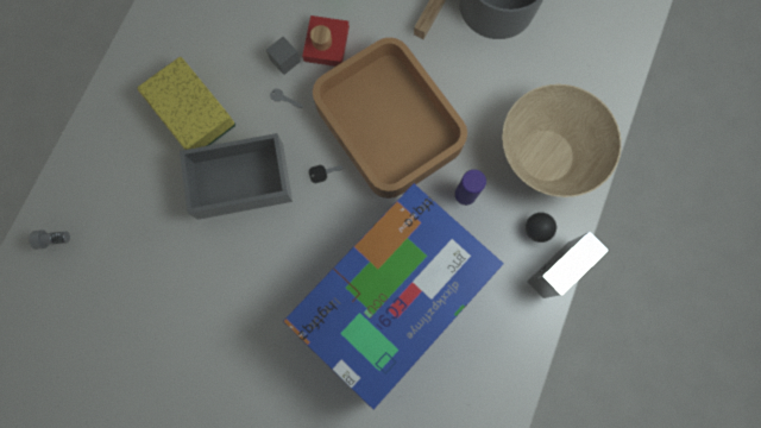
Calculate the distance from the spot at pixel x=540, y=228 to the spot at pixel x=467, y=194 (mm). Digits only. 104
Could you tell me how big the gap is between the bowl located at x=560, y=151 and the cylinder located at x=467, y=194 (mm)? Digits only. 34
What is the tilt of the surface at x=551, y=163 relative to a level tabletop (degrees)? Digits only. 0
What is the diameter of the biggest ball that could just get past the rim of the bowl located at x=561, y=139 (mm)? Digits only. 144
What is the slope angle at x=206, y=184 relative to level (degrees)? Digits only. 0
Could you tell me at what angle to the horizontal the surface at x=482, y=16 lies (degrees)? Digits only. 88
